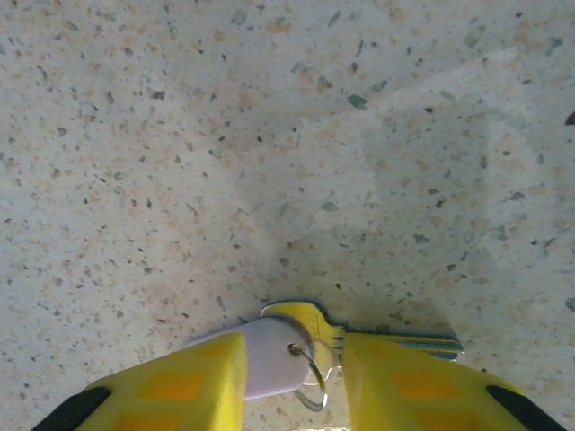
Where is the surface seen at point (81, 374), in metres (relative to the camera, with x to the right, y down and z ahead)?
(-0.079, 0.060, 0.133)

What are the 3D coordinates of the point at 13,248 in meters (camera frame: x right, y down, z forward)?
(-0.105, 0.011, 0.133)

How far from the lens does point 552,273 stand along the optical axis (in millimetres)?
77

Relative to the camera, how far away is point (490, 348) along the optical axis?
3.28 inches

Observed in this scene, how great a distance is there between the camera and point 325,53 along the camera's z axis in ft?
0.277

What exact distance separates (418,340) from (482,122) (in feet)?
0.177

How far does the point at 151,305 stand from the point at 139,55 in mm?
78

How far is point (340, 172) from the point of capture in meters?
0.088

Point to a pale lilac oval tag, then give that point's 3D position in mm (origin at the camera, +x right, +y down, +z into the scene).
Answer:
(265, 358), at (-7, 39, 98)

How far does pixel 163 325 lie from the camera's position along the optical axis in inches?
4.54

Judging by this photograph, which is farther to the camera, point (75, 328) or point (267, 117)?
point (75, 328)

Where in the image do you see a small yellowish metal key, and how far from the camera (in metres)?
(312, 318), 0.096 metres

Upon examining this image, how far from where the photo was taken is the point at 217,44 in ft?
0.304

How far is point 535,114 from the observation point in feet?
0.239

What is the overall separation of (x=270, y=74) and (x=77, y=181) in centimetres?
7.6

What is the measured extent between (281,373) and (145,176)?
7.0 centimetres

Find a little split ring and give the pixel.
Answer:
[315, 382]

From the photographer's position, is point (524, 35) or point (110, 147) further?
point (110, 147)

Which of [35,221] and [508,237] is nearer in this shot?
[508,237]

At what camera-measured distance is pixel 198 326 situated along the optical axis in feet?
0.363
